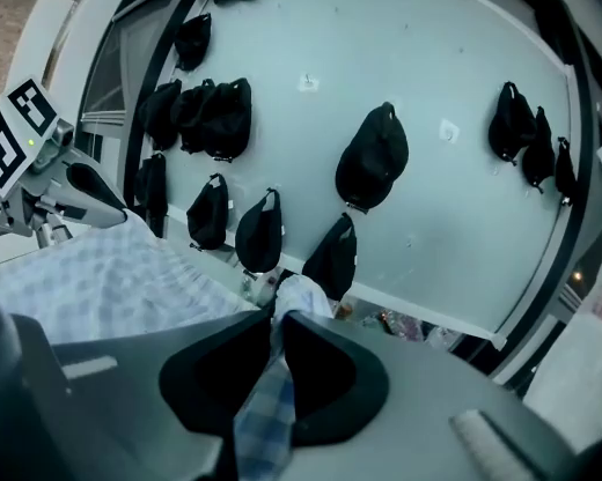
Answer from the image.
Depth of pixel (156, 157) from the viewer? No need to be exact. 480 mm.
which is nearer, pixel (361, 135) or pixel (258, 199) Pixel (361, 135).
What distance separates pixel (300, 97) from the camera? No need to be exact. 385 mm.
